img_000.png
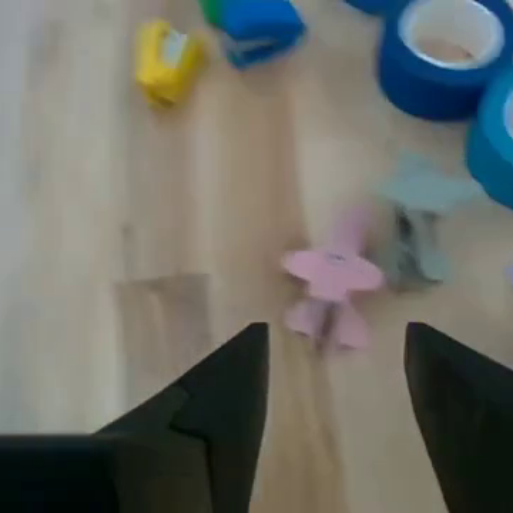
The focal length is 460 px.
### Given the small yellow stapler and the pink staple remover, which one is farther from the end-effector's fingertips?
The small yellow stapler.

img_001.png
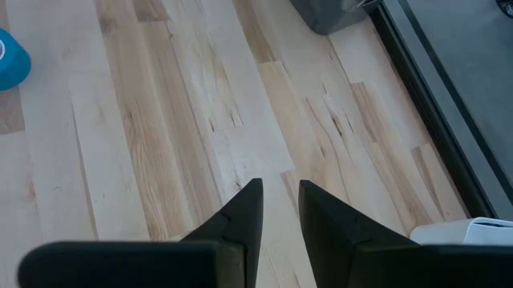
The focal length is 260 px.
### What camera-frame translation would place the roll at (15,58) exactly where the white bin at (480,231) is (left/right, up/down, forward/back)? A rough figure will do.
Right 492mm; down 184mm; forward 34mm.

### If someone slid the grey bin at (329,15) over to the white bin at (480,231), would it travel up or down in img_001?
Down.

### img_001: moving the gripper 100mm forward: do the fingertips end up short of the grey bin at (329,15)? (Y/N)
Y.

